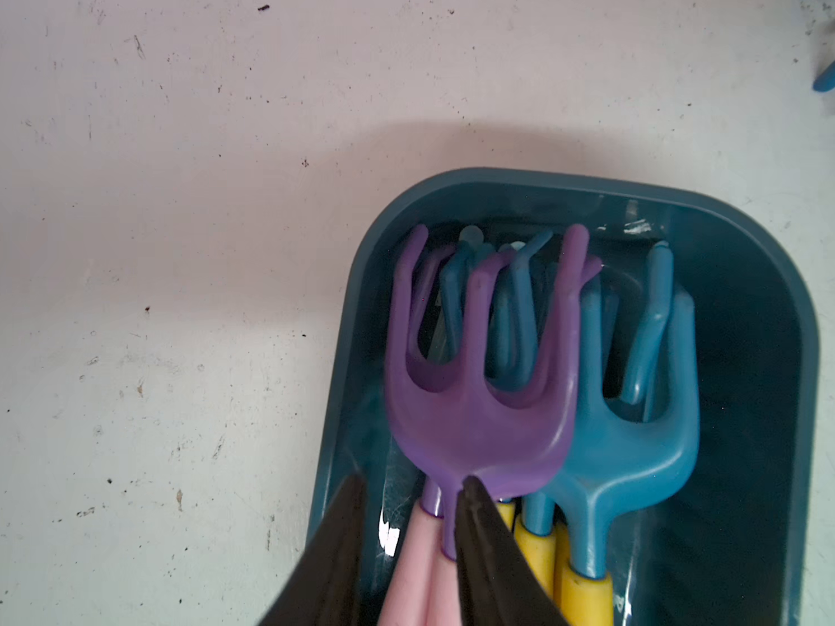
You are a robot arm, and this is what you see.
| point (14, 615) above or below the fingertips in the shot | below |
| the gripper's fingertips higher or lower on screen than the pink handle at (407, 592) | higher |
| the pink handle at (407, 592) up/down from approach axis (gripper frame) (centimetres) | 8.1 down |
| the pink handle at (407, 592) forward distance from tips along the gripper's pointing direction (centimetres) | 1.9 |
